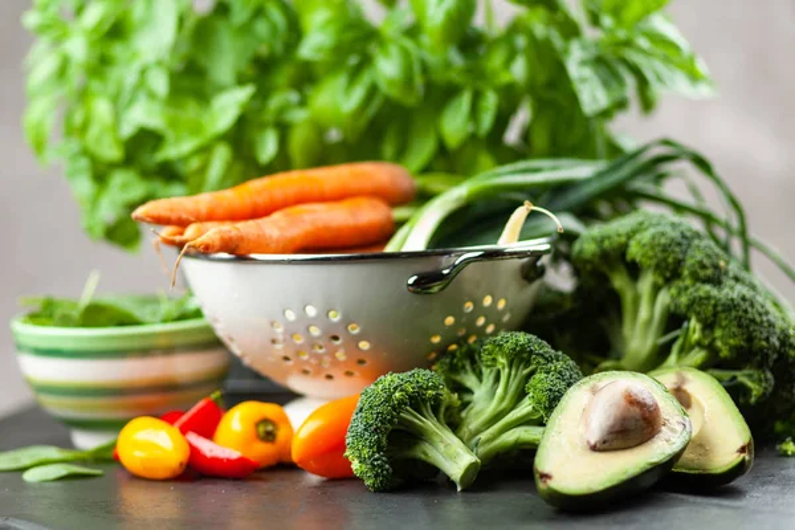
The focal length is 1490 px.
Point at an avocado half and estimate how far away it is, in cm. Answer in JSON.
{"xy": [606, 468], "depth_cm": 73.4}
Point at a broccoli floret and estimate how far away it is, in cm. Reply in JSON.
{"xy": [688, 310], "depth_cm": 88.0}
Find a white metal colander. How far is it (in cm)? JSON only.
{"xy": [359, 308], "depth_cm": 84.9}
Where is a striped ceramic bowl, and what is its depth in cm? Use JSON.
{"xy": [117, 372], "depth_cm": 93.1}
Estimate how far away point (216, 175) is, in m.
1.038
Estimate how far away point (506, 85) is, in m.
1.019
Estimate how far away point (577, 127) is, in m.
1.049
